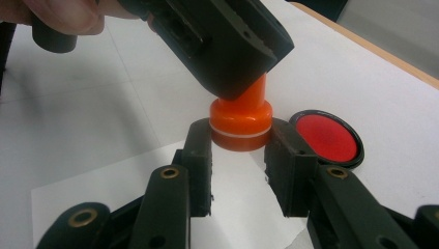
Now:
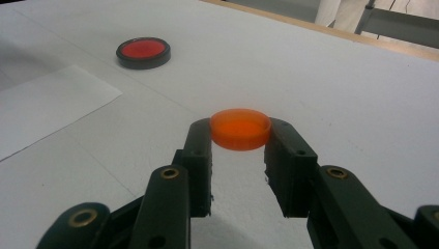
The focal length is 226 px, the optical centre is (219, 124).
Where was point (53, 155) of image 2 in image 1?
out of view
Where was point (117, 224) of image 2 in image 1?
on the gripper
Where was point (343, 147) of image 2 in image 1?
out of view
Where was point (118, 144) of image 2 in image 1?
out of view
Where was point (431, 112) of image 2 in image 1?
out of view
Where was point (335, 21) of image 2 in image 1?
out of view
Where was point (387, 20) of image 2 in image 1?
out of view
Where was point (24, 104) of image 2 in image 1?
hidden
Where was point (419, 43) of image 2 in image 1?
out of view
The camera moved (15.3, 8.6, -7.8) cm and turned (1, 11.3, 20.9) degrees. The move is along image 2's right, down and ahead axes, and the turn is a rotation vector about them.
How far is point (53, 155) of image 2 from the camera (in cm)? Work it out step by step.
Same point in image 1: out of view, so can't triangulate
Depth ≈ 17.9 cm
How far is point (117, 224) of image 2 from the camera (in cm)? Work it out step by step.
Same point in image 1: it moves with the camera, so can't triangulate
Depth ≈ 6.2 cm
